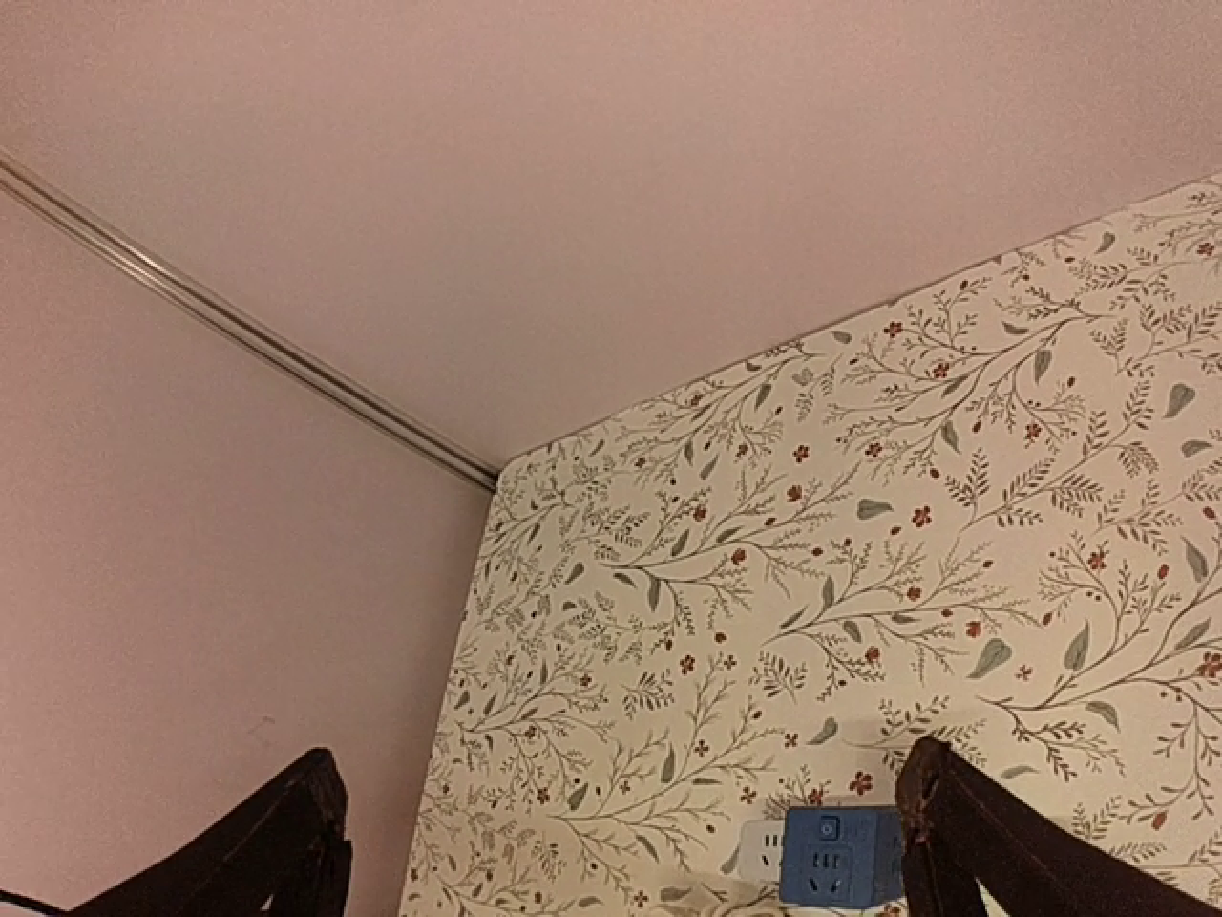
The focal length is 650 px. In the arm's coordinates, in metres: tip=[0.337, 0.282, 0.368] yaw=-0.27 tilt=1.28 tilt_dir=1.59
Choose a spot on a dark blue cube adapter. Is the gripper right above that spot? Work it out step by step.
Dark blue cube adapter: pixel (842, 854)
Going straight down, the gripper lands at: (1038, 826)
Error right in the image ~ -0.092 m
Error up in the image ~ 0.009 m (measured parallel to the ground, though from here the point appears below the landing spot)
Image right, in the arm's axes = (cos(yaw), sin(yaw)) = (cos(-0.27), sin(-0.27)) = (0.964, -0.267)
Image up, in the arm's axes = (-sin(yaw), cos(yaw)) = (0.267, 0.964)
Move = error right * image right + error up * image up = -0.092 * (0.964, -0.267) + 0.009 * (0.267, 0.964) = (-0.086, 0.033) m
New position = tip + move = (0.337, 0.282) + (-0.086, 0.033) = (0.251, 0.315) m
Distance to move = sqrt((-0.086)**2 + 0.033**2) = 0.092 m
Lined up (within 0.02 m)? 0.092 >= 0.02, so no
